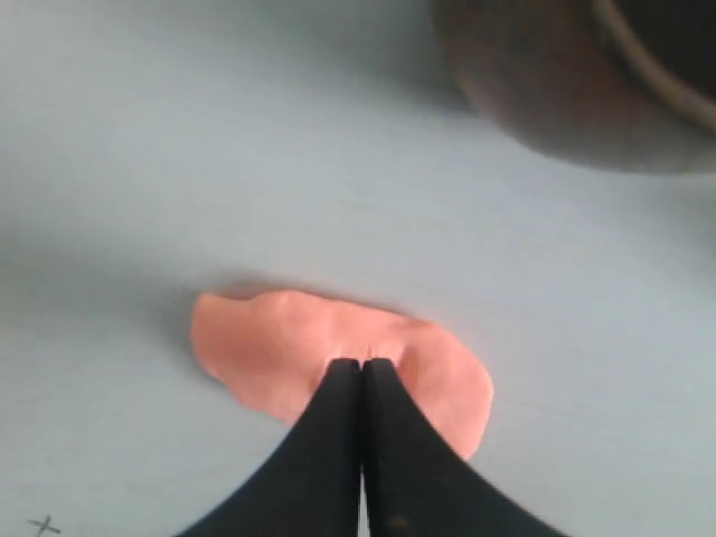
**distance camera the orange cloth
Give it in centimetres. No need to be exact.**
Roughly 15 centimetres.

